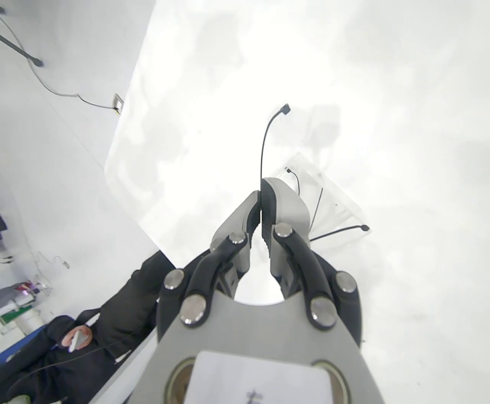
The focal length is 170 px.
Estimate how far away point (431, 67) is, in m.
0.133
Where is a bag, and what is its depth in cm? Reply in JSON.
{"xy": [333, 202], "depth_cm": 18.7}
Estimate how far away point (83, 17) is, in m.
1.076
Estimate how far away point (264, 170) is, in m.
0.208
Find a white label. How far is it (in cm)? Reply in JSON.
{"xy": [254, 377], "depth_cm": 4.2}
